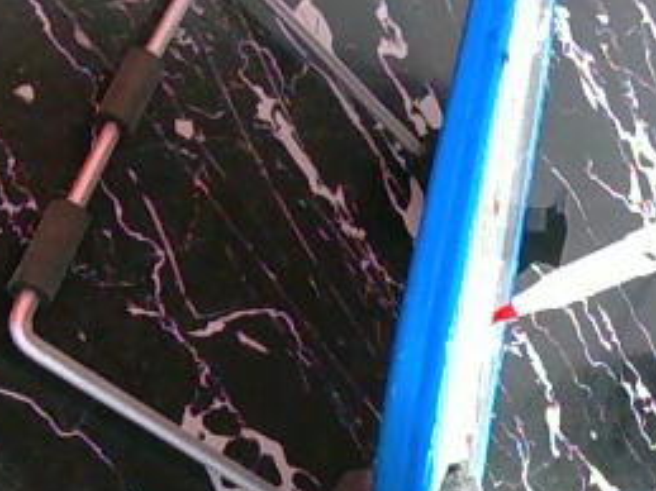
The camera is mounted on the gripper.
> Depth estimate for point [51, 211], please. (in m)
0.247 m.
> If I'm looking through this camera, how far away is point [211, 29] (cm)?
31.2 cm.
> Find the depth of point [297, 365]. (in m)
0.293 m.
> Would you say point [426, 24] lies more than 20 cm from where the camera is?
Yes.
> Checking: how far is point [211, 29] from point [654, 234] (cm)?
15.6 cm.
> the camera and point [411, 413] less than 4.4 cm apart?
No.
